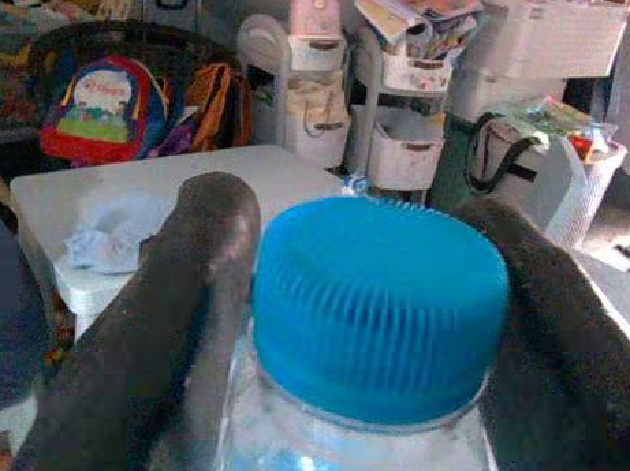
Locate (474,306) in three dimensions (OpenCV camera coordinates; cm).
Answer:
(1.9, 0.8, 6.7)

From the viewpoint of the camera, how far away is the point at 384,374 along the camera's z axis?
0.215 feet

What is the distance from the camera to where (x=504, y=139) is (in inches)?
60.24

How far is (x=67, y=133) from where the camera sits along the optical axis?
1337 mm

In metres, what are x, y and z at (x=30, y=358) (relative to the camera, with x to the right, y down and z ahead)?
(-0.444, 0.191, 0.868)

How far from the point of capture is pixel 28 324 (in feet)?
2.805

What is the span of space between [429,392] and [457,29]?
1.490m

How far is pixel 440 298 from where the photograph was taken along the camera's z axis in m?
0.066

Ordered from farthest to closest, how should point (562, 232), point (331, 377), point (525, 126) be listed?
1. point (525, 126)
2. point (562, 232)
3. point (331, 377)

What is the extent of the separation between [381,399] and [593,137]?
1686 millimetres

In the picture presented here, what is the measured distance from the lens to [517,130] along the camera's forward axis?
1.498m

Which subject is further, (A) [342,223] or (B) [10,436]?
(B) [10,436]

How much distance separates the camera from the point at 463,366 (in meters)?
0.068

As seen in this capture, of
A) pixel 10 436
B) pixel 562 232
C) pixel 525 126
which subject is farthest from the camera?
pixel 525 126

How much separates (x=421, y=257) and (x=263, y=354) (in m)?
0.024

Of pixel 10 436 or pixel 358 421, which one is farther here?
pixel 10 436

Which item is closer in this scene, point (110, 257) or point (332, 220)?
point (332, 220)

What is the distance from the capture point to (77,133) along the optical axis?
1.340 meters

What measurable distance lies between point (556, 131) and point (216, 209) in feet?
5.321

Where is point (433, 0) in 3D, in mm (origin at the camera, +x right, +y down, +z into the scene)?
(314, -622, 1428)

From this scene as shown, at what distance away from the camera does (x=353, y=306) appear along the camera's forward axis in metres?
0.064

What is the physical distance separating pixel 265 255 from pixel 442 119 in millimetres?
1589

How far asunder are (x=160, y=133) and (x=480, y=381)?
1.403 meters
